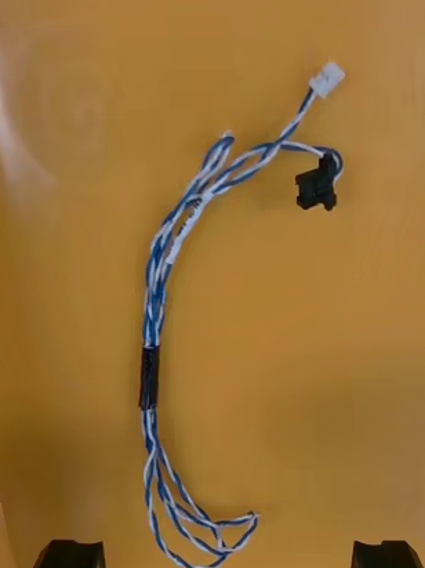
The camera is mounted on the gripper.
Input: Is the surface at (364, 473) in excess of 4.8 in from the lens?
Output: Yes
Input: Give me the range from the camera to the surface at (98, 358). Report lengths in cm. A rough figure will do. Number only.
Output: 17
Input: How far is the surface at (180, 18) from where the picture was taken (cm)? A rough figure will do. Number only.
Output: 14
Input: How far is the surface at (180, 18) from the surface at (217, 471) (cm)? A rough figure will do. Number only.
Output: 13
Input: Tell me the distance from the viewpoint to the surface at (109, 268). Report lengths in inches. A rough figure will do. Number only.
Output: 6
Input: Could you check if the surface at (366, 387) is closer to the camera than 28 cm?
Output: Yes
